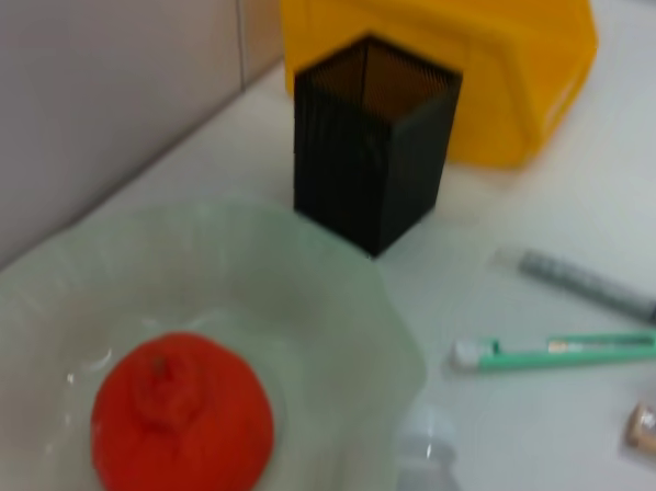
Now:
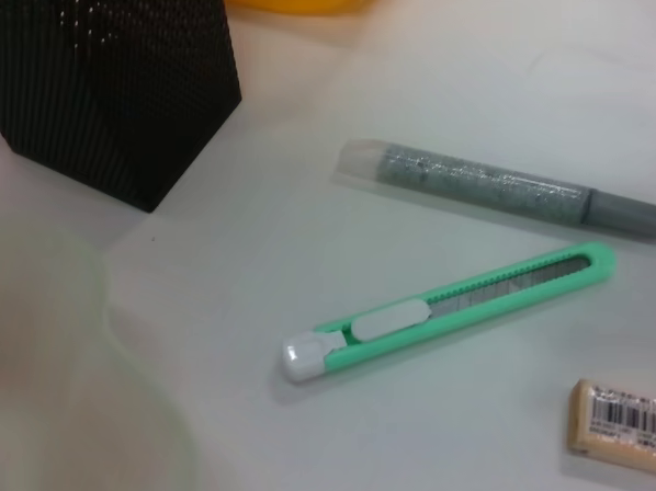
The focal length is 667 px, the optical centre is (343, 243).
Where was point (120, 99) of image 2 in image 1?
[392, 188]
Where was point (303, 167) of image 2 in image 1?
[472, 253]
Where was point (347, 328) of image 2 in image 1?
[495, 343]
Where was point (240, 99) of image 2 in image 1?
[433, 209]
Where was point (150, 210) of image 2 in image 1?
[377, 259]
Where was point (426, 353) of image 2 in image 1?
[541, 373]
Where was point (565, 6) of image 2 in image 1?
out of view
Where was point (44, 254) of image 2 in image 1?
[346, 258]
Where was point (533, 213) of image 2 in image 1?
[620, 308]
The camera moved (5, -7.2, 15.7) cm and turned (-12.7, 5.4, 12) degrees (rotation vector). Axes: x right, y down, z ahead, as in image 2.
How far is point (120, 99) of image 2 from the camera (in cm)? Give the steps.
Match in image 1: (392, 188)
Lens distortion: small
Corrected for the turn = (392, 188) rotated by (12.7, -5.4, -12) degrees = (301, 32)
Shift in x = 301 - 120 = 181 px
Pixels from centre = 301 - 343 = -42 px
Depth = (focal length × move right - pixels from centre × move ahead) / shift = (667 × 5 - (-42) × 15.7) / 181 = (3335 - (-659.4)) / 181 = 3994.4 / 181 = 22.1 cm
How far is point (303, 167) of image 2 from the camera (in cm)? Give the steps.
Match in image 1: (472, 253)
Lens distortion: small
Corrected for the turn = (472, 253) rotated by (12.7, -5.4, -12) degrees = (394, 84)
Shift in x = 394 - 303 = 91 px
Pixels from centre = 394 - 343 = 51 px
Depth = (focal length × move right - pixels from centre × move ahead) / shift = (667 × 5 - 51 × 15.7) / 91 = (3335 - 800.7) / 91 = 2534.3 / 91 = 27.8 cm
